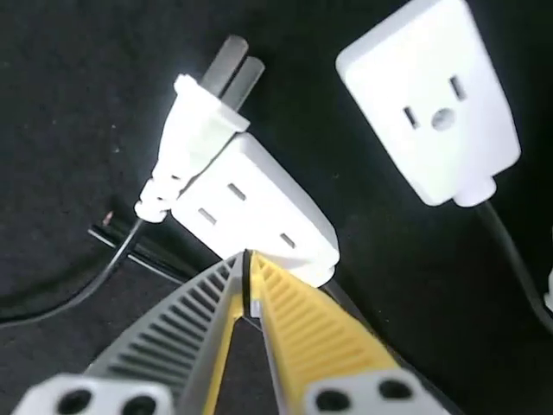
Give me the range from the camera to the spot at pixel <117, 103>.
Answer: about 0.109 m
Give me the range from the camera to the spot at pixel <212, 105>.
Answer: about 0.092 m
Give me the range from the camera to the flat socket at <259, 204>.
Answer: about 0.107 m
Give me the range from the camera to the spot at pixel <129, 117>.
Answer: about 0.111 m
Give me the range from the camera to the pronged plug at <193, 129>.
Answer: about 0.095 m
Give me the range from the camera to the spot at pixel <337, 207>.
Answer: about 0.125 m
